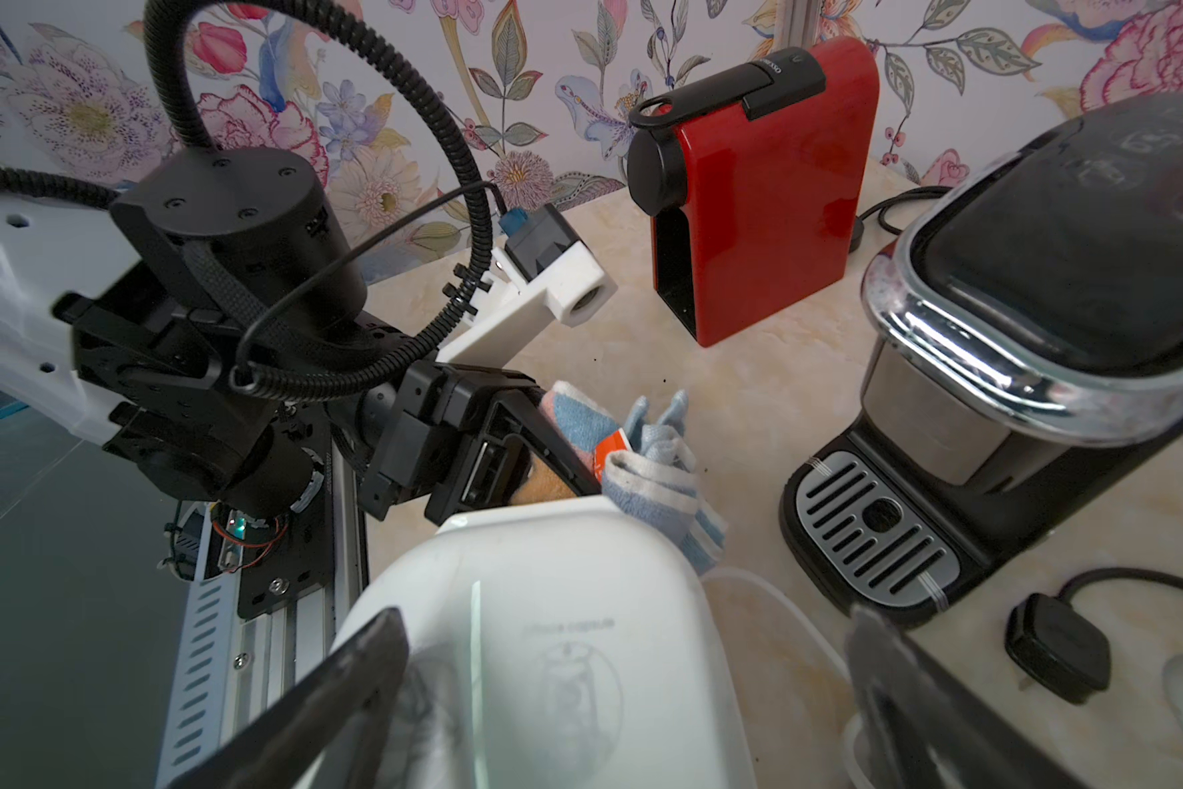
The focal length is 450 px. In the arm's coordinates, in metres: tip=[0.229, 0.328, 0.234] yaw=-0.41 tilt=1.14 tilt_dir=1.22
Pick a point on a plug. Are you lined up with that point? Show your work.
Plug: pixel (1056, 648)
Spot straight below the gripper: (628, 639)
Offset right in the picture ≈ 0.208 m
Offset up in the picture ≈ 0.028 m, after correcting for the viewing angle (in raw pixels, the point is below the landing spot)
Picture right, in the arm's axes = (cos(yaw), sin(yaw)) = (cos(-0.41), sin(-0.41)) = (0.917, -0.399)
Picture up, in the arm's axes = (-sin(yaw), cos(yaw)) = (0.399, 0.917)
Move = offset right × picture right + offset up × picture up = 0.208 × (0.917, -0.399) + 0.028 × (0.399, 0.917) = (0.202, -0.057) m
Target = tip + move = (0.229, 0.328) + (0.202, -0.057) = (0.431, 0.271) m
Distance to move = √(0.202² + (-0.057)²) = 0.210 m
Lined up (within 0.02 m)? 0.210 ≥ 0.02, so no
